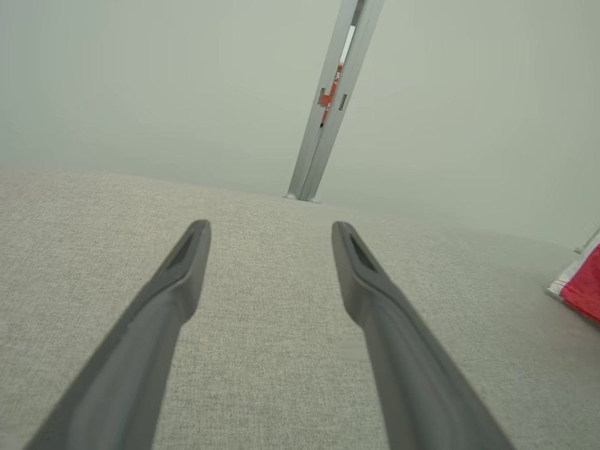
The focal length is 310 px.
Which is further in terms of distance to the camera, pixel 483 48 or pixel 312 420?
pixel 483 48

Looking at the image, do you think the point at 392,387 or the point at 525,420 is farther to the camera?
the point at 525,420

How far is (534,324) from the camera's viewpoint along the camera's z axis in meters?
0.350

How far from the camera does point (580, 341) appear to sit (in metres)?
0.349

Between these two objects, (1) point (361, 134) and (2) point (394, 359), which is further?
(1) point (361, 134)

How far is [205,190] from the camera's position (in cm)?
40.6

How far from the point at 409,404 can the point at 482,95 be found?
2.823 ft

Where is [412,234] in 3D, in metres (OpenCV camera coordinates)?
(0.161, 0.012, 0.466)

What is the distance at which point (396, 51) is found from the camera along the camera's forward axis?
2.141 ft

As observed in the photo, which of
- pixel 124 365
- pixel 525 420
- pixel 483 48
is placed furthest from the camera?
pixel 483 48

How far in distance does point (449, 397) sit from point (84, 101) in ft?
2.509

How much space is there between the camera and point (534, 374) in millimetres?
285

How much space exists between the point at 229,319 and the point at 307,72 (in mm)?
571

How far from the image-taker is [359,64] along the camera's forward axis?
650 millimetres

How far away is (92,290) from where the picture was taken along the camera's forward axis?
0.216m

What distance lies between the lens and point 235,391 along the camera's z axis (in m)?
0.191

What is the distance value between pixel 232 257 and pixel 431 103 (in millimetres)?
650

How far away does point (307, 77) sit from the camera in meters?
0.643

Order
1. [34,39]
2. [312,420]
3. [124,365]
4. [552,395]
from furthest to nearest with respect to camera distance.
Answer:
[34,39] → [552,395] → [312,420] → [124,365]

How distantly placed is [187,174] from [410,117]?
1.783ft

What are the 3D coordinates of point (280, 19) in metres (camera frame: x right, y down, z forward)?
(-0.036, -0.401, 0.574)

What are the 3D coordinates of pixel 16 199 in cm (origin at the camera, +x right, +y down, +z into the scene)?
(-30.0, -2.6, 28.1)

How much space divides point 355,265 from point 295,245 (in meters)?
0.255
